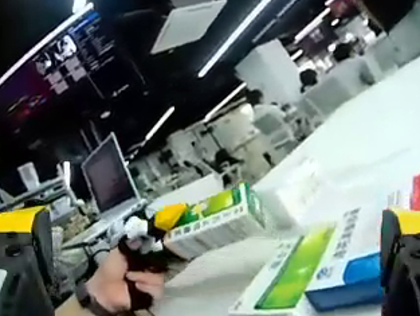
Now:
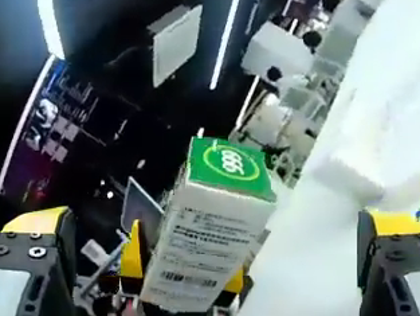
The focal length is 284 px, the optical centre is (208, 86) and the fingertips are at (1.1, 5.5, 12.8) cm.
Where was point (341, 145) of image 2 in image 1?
[283, 187]
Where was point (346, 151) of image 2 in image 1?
[285, 192]
